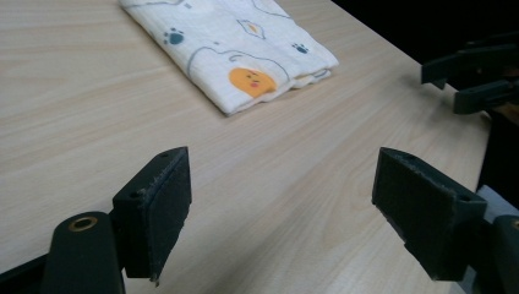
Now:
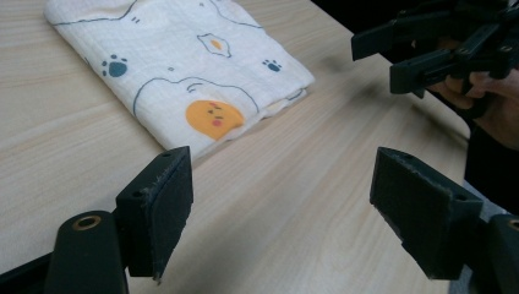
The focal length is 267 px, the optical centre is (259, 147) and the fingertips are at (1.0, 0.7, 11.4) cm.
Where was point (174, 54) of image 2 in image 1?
[219, 32]
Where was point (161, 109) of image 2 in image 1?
[210, 69]
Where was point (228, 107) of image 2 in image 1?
[263, 75]
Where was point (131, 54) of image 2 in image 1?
[186, 29]
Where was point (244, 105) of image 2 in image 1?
[276, 74]
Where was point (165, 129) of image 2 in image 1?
[213, 84]
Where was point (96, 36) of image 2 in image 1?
[159, 14]
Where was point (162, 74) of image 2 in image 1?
[210, 45]
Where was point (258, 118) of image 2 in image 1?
[289, 86]
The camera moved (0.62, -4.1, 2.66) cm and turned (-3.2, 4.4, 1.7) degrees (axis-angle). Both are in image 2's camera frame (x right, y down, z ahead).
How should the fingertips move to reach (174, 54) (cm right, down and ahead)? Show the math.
In image 1: (219, 32)
Lens distortion: small
Without the rotation = (219, 32) rotated by (3.2, -4.4, -1.7) degrees = (193, 14)
Disparity in y = 14 - 54 = -40 px
Pixels from centre = 14 - 147 = -133 px
Depth = (focal length · move down - pixels from centre · move ahead) / disparity = (267 · (-4.1) - (-133) · 2.66) / (-40) = (-1094.7 - (-353.78)) / (-40) = -740.92 / (-40) = 18.5 cm
Right of the camera = (x - centre x) · depth / focal length = (174 - 259) · 18.5 / 267 = -5.9 cm
Down from the camera = (y - centre y) · depth / focal length = (54 - 147) · 18.5 / 267 = -6.4 cm
From the fingertips = (right, down, depth) - fingertips = (-5.9, -6.4, 18.5) - (1.0, 0.7, 11.4) = (-6.9, -7.1, 7.1) cm
Would the fingertips close on that exact spot? no
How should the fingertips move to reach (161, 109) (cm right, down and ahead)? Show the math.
In image 1: (210, 69)
Lens distortion: small
Without the rotation = (210, 69) rotated by (3.2, -4.4, -1.7) degrees = (185, 53)
Disparity in y = 53 - 109 = -56 px
Pixels from centre = 53 - 147 = -94 px
Depth = (focal length · move down - pixels from centre · move ahead) / disparity = (267 · (-4.1) - (-94) · 2.66) / (-56) = (-1094.7 - (-250.04)) / (-56) = -844.66 / (-56) = 15.1 cm
Right of the camera = (x - centre x) · depth / focal length = (161 - 259) · 15.1 / 267 = -5.5 cm
Down from the camera = (y - centre y) · depth / focal length = (109 - 147) · 15.1 / 267 = -2.1 cm
From the fingertips = (right, down, depth) - fingertips = (-5.5, -2.1, 15.1) - (1.0, 0.7, 11.4) = (-6.5, -2.8, 3.7) cm
Would the fingertips close on that exact spot? no
